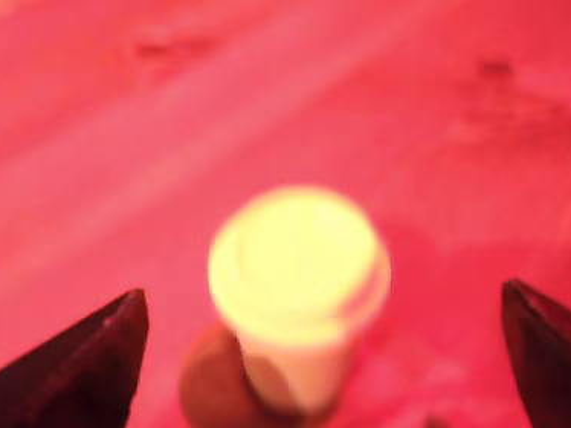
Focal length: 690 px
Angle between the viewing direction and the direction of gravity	43°
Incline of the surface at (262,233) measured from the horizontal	2°
